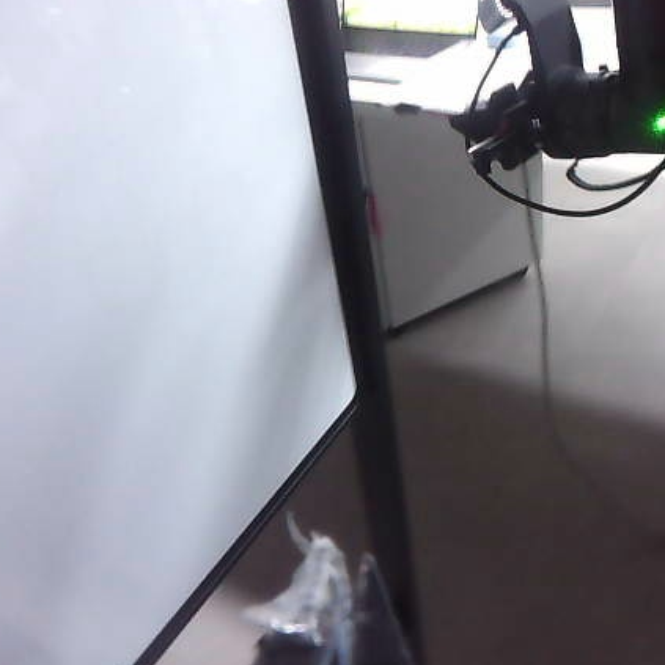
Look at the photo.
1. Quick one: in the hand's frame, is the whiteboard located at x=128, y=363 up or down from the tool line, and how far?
down by 14.1 cm
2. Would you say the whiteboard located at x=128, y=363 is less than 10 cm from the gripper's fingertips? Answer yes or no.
no
